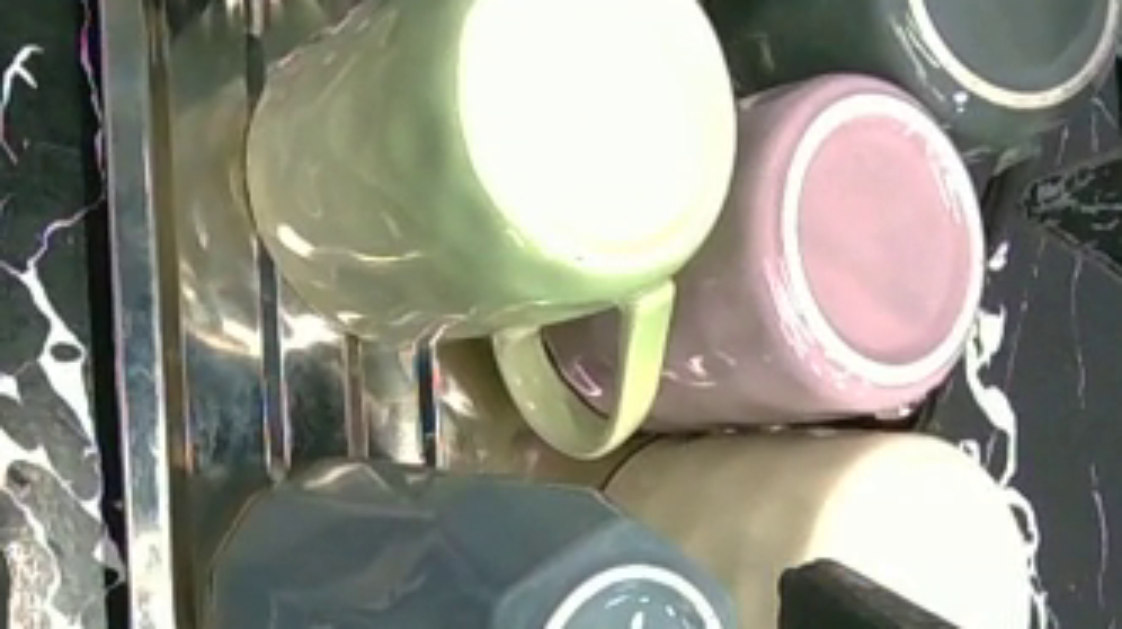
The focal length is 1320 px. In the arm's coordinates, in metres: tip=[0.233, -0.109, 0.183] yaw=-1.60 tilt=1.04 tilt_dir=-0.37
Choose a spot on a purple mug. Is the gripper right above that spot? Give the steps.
Purple mug: at (829, 295)
Spot straight below the gripper: (28, 542)
Error right in the image: about 0.161 m
Error up in the image: about 0.061 m
Image right, in the arm's axes = (cos(yaw), sin(yaw)) = (cos(-1.60), sin(-1.60)) = (-0.029, -1.000)
Image up, in the arm's axes = (-sin(yaw), cos(yaw)) = (1.000, -0.029)
Move = error right * image right + error up * image up = 0.161 * (-0.029, -1.000) + 0.061 * (1.000, -0.029) = (0.056, -0.163) m
New position = tip + move = (0.233, -0.109) + (0.056, -0.163) = (0.289, -0.272) m
Distance to move = sqrt(0.056^2 + (-0.163)^2) = 0.172 m
Lined up (within 0.02 m)? 0.172 >= 0.02, so no
